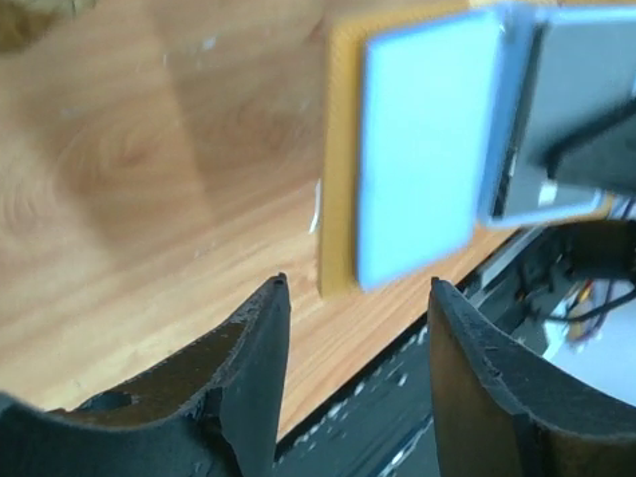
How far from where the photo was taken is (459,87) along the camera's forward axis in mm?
187

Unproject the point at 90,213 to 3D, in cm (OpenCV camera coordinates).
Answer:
(-9.6, -1.1, 25.5)

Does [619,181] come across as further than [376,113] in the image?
Yes

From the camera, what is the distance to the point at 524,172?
22.7 centimetres

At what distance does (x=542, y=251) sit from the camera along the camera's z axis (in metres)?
0.52

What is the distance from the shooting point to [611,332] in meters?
0.65

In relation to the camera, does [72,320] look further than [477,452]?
Yes

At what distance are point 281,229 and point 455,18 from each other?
17.5 cm

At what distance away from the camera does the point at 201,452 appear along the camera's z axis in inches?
2.46

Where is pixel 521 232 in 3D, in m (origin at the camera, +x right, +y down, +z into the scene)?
(0.183, -0.005, 0.507)

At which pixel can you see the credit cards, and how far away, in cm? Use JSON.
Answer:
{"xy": [425, 142], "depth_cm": 19.1}

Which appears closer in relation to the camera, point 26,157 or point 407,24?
point 407,24

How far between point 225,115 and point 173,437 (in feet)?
0.84

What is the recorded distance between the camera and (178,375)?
0.09 metres

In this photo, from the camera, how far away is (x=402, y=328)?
39.7 cm

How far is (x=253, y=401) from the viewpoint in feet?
0.30

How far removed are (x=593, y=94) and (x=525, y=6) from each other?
1.93 inches

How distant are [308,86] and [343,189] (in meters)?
0.16
